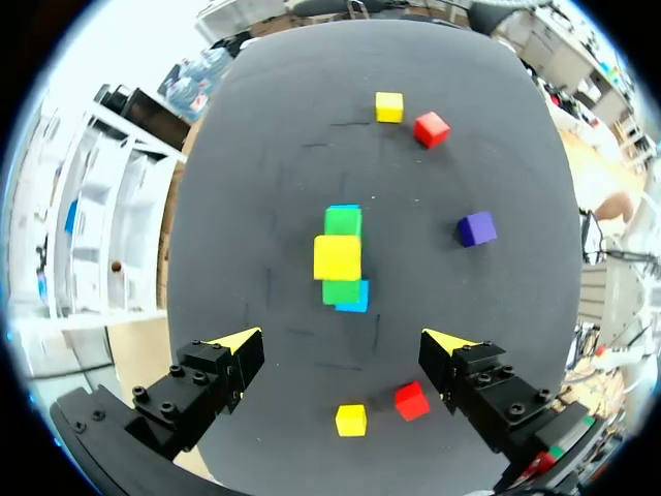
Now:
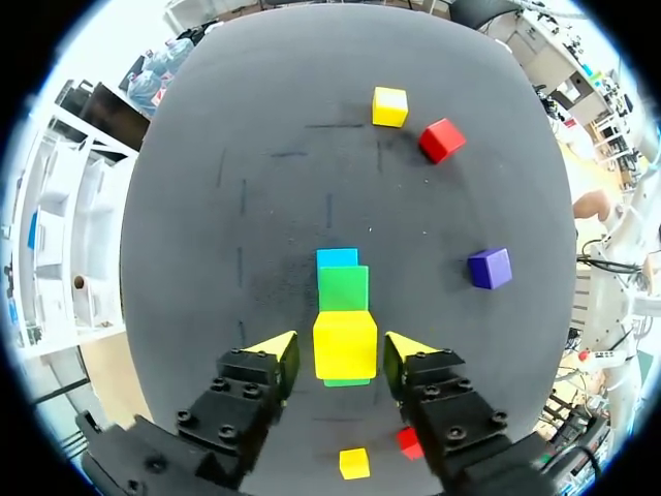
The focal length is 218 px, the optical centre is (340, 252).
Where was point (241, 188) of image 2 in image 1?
[277, 170]
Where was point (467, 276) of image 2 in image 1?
[457, 238]
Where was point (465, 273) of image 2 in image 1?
[455, 235]
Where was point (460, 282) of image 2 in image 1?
[449, 243]
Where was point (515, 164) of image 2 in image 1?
[507, 148]
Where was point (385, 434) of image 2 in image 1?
[385, 391]
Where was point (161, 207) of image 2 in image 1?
[212, 185]
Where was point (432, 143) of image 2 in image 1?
[421, 131]
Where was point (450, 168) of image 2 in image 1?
[441, 152]
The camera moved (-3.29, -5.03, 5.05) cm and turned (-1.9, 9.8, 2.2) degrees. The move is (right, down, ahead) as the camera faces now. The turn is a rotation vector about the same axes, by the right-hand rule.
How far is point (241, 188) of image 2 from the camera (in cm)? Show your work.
Same point in image 1: (277, 170)
Lens distortion: too large to triangulate
Depth by eye ≈ 19.1 cm
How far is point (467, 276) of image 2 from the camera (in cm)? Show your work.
Same point in image 1: (457, 238)
Lens distortion: too large to triangulate
Depth by eye ≈ 18.6 cm
